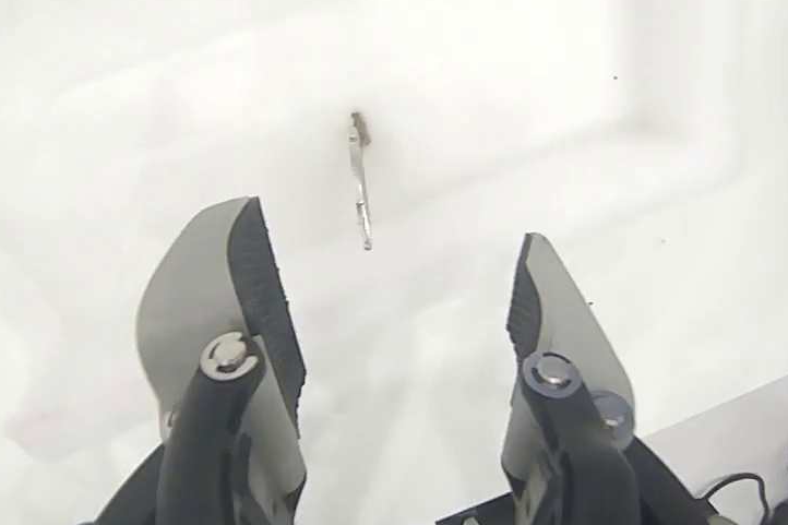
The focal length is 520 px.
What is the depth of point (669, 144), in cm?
23.0
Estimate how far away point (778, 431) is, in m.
1.96
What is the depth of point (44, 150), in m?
0.16
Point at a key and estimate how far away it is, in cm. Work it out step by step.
Location: (359, 176)
Edges: (358, 111), (361, 239)
Size in the image = √((361 − 358)² + (239 − 111)²) = 128 px
Physical size ≈ 4.9 cm
Distance = focal length × physical size / size in the image = 520 × 4.9 / 128 = 19.9 cm
